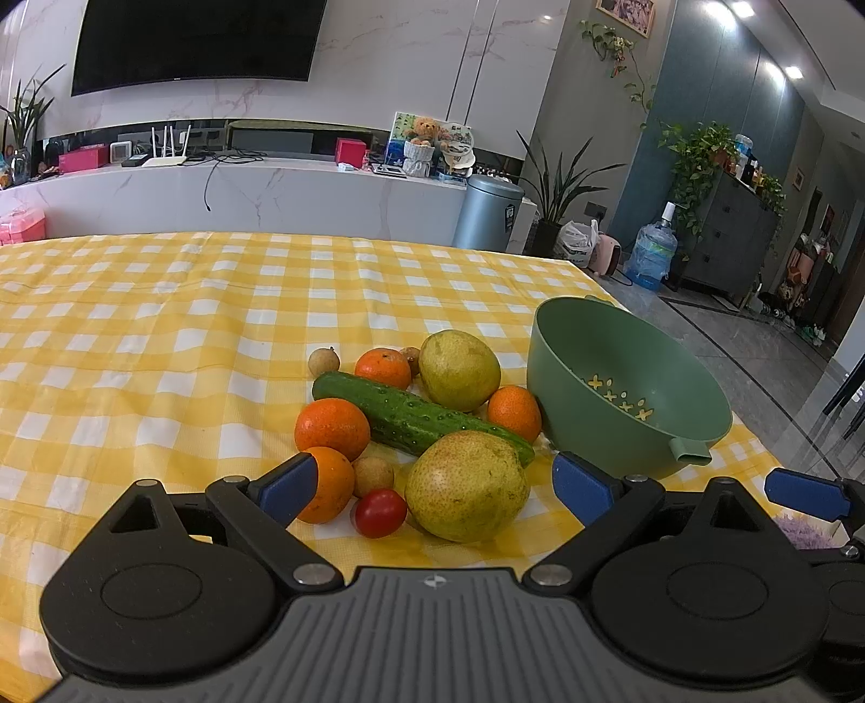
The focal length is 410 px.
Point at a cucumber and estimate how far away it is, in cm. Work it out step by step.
Location: (410, 413)
Edge pixels: (411, 454), (429, 402)
Size in the image = sqrt((429 - 411)**2 + (454 - 402)**2) = 55 px
Physical size ~ 4.1 cm
Distance from the camera = focal length * physical size / size in the image = 410 * 4.1 / 55 = 30.6 cm
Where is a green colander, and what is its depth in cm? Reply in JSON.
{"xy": [621, 390], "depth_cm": 38.9}
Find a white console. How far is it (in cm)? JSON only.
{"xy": [270, 189], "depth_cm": 149.6}
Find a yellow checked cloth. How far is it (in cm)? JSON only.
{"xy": [161, 336], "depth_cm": 30.7}
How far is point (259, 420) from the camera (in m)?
0.266
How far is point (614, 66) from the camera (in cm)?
171.2
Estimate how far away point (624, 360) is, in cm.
39.6
